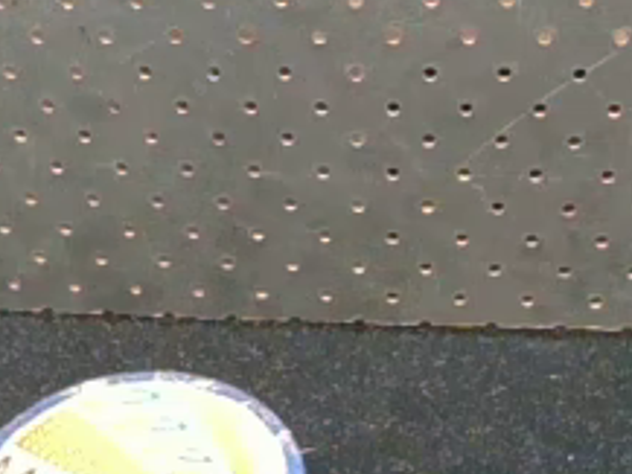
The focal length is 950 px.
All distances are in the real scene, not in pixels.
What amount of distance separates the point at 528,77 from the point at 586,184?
42 mm

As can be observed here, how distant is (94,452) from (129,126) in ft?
0.375

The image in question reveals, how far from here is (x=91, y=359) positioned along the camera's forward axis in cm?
34.3

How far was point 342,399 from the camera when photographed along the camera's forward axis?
315 millimetres

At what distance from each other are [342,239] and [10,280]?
0.132m

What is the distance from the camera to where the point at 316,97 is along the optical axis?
313 mm

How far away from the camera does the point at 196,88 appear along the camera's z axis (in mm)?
318

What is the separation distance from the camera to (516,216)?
32.1cm

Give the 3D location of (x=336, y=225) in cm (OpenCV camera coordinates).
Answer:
(0.7, -0.4, 33.3)

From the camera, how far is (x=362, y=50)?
0.303m

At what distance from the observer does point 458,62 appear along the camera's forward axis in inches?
11.80

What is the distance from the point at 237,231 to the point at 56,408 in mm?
102

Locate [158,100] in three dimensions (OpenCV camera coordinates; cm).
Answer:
(-5.3, -4.7, 32.3)

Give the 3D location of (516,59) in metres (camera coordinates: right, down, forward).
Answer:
(0.063, -0.056, 0.296)

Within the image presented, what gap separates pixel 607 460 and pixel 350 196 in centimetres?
11.8

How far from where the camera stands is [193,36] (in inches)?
12.22

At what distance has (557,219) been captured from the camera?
31.9cm
